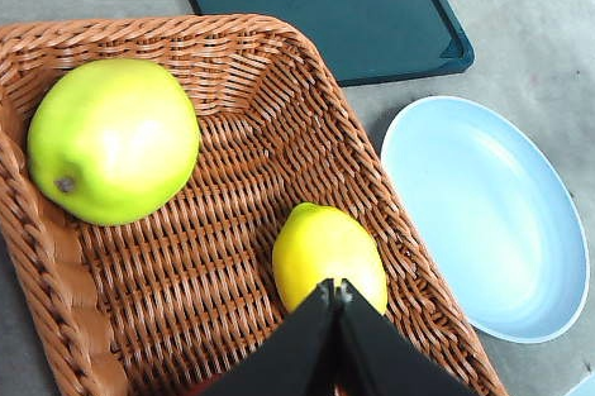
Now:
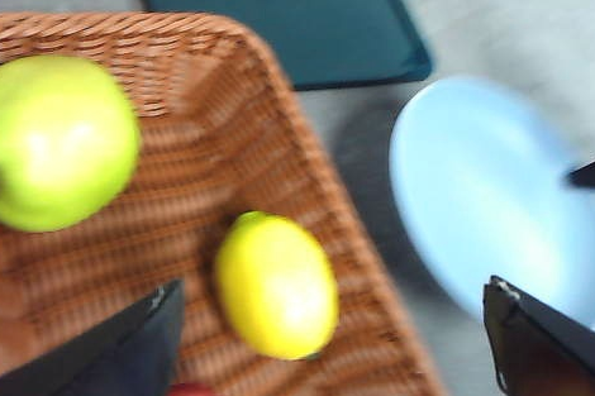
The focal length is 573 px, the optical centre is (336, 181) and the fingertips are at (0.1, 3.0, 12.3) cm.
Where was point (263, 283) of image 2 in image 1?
[322, 270]
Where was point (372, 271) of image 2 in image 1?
[423, 258]
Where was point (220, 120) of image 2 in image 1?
[272, 116]
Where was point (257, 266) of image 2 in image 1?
[315, 254]
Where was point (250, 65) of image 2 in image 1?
[298, 62]
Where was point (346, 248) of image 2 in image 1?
[398, 236]
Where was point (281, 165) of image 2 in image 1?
[331, 157]
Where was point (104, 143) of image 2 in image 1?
[169, 141]
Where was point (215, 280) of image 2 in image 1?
[275, 268]
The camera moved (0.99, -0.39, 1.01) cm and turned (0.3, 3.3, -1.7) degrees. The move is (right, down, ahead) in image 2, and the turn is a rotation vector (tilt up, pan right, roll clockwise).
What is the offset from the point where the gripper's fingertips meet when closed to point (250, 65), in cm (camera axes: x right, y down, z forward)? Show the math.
In image 1: (298, 62)
Lens distortion: small
With the camera's turn undone = (298, 62) rotated by (-0.3, -3.3, 1.7) degrees = (268, 63)
Disparity in x = 268 - 250 = 18 px
Pixels from centre = 268 - 336 = -68 px
Depth = (focal length * move right - pixels from centre * move ahead) / disparity = (573 * 0.99 - (-68) * 1.01) / 18 = (567.27 - (-68.68)) / 18 = 635.95 / 18 = 35.3 cm
Right of the camera = (x - centre x) * depth / focal length = (250 - 336) * 35.3 / 573 = -5.3 cm
Down from the camera = (y - centre y) * depth / focal length = (65 - 181) * 35.3 / 573 = -7.1 cm
Offset = (right, down, depth) - fingertips = (-5.3, -7.1, 35.3) - (0.1, 3.0, 12.3) = (-5.4, -10.1, 23.0) cm
Would the fingertips close on that exact spot? no
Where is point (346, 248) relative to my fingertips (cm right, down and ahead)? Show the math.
In image 1: (398, 236)
Lens distortion: small
With the camera's turn undone = (398, 236) rotated by (-0.3, -3.3, 1.7) degrees = (363, 240)
Disparity in x = 363 - 346 = 17 px
Pixels from centre = 363 - 336 = 27 px
Depth = (focal length * move right - pixels from centre * move ahead) / disparity = (573 * 0.99 - 27 * 1.01) / 17 = (567.27 - 27.27) / 17 = 540 / 17 = 31.8 cm
Right of the camera = (x - centre x) * depth / focal length = (346 - 336) * 31.8 / 573 = 0.6 cm
Down from the camera = (y - centre y) * depth / focal length = (248 - 181) * 31.8 / 573 = 3.7 cm
Offset = (right, down, depth) - fingertips = (0.6, 3.7, 31.8) - (0.1, 3.0, 12.3) = (0.5, 0.7, 19.5) cm
Would the fingertips close on that exact spot? no
